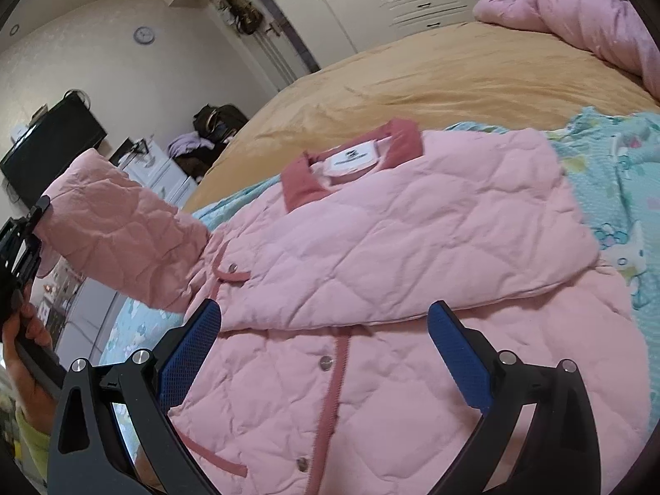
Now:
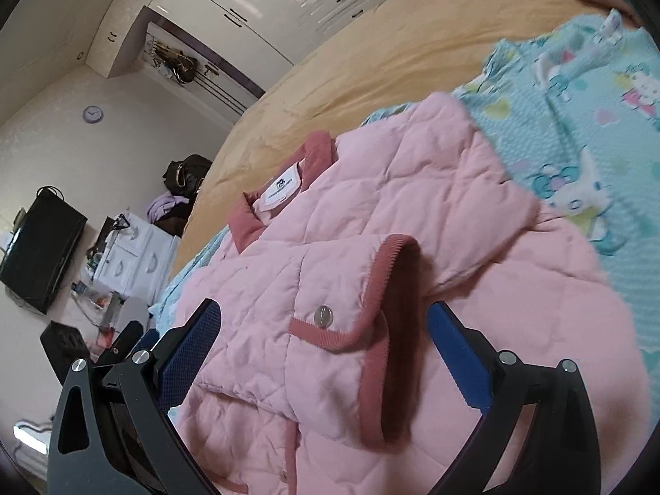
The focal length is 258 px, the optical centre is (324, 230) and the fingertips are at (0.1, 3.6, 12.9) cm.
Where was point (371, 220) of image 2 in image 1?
[470, 218]
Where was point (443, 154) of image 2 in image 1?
[539, 185]
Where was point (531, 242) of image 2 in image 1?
[594, 279]
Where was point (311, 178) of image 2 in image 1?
[398, 159]
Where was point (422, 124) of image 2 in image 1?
[524, 152]
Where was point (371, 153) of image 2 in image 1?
[477, 159]
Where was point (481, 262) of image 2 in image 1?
[560, 282]
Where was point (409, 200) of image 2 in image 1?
[509, 213]
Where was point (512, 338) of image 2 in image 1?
[573, 350]
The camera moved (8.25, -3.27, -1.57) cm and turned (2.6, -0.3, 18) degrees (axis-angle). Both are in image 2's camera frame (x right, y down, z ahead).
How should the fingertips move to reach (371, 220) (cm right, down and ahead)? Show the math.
Match in image 1: (470, 218)
Lens distortion: too large to triangulate
Estimated depth ~ 20.8 cm
Right of the camera = (x - centre x) * depth / focal length = (371 - 324) * 20.8 / 258 = 3.8 cm
Down from the camera = (y - centre y) * depth / focal length = (220 - 230) * 20.8 / 258 = -0.8 cm
From the fingertips = (right, down, depth) - fingertips = (3.8, -0.8, 20.8) - (0.1, 3.6, 12.9) = (3.7, -4.4, 7.9) cm
Between the fingers? no
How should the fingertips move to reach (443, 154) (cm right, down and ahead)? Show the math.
Match in image 1: (539, 185)
Lens distortion: too large to triangulate
Estimated depth ~ 19.6 cm
Right of the camera ~ 10.1 cm
Down from the camera ~ -6.5 cm
From the fingertips = (right, down, depth) - fingertips = (10.1, -6.5, 19.6) - (0.1, 3.6, 12.9) = (10.0, -10.1, 6.7) cm
Between the fingers? no
